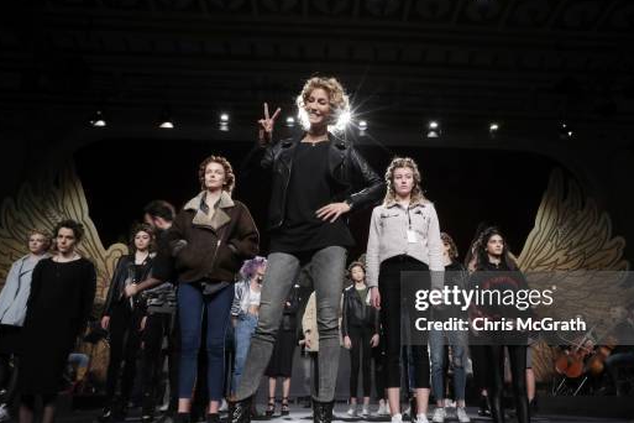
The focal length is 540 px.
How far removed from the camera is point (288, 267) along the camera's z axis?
7.68 ft

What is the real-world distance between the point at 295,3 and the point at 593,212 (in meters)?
7.51

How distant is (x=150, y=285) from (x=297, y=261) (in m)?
1.26

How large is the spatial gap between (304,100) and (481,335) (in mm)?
2117

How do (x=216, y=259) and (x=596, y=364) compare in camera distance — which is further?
(x=596, y=364)

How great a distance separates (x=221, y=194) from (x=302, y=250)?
1.20 m

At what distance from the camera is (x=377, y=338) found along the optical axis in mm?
4736

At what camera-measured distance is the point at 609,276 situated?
1072 centimetres

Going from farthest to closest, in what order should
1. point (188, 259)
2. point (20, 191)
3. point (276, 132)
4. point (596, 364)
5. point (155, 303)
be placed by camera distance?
point (276, 132) → point (20, 191) → point (596, 364) → point (155, 303) → point (188, 259)

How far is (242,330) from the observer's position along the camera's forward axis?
550cm

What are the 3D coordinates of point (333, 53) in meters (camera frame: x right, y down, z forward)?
(0.32, -3.11, 10.81)

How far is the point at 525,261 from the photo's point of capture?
1144 centimetres

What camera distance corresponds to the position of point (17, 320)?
3865 mm

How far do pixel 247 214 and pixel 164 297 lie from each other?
6.06 feet

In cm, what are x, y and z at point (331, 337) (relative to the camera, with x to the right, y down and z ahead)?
(6, 53, 229)

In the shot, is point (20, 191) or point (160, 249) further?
point (20, 191)

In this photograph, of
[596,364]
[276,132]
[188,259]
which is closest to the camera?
[188,259]

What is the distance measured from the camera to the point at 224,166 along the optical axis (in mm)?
3453

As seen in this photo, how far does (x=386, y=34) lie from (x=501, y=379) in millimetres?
7788

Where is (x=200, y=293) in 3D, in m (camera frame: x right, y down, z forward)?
(-0.67, 0.48, 3.15)

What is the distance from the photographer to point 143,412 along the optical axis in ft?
15.5

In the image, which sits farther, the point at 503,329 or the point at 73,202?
the point at 73,202

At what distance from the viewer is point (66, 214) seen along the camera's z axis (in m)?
11.2
